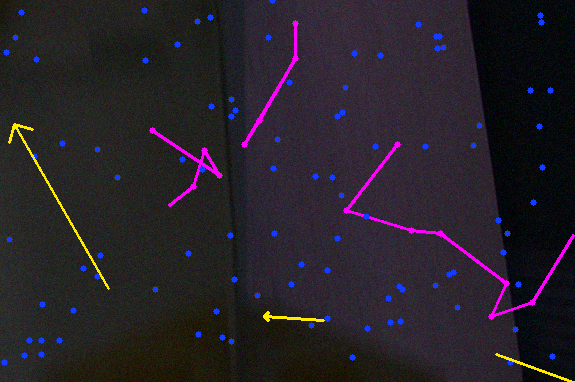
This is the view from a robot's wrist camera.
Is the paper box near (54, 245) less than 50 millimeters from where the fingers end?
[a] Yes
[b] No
b
